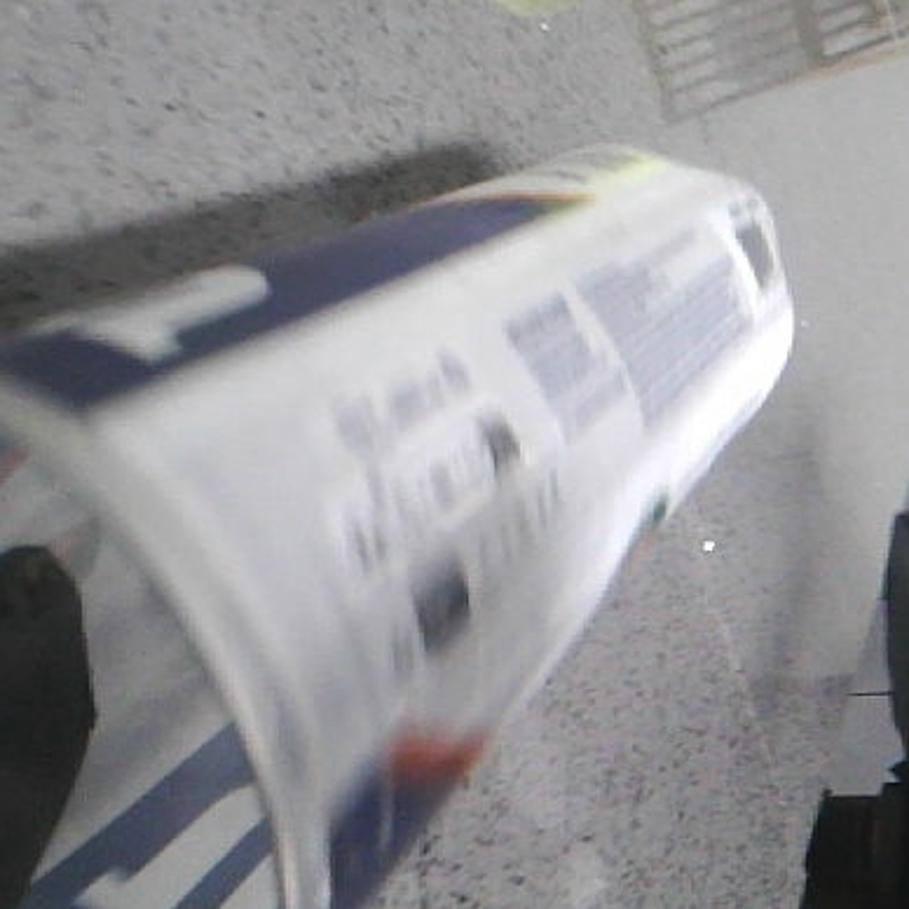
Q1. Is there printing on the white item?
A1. Yes, blurry printing.

Q2. If the gripper moves 4 cm in the direction it points, is it still short of the can at x=439, y=455, or not? (Y/N)
A2. N

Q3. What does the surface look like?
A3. It is a grey surface with dark speckles.

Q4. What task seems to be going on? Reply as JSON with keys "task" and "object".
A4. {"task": "handling or picking up an item", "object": "white package with dark blue and orange markings"}

Q5. From the jaws, how far left or right is the can at x=439, y=455?
A5. Probably 0.4 cm to the left.

